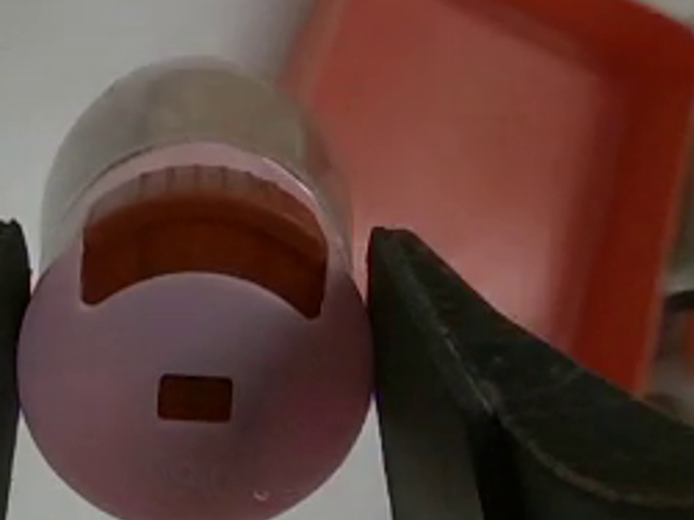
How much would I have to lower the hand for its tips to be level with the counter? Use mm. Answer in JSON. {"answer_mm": 307}
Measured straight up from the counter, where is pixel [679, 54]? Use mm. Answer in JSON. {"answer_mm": 46}
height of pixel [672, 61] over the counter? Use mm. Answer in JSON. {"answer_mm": 40}
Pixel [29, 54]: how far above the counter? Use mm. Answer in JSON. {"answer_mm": 0}
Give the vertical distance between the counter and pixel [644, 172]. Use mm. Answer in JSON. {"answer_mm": 33}
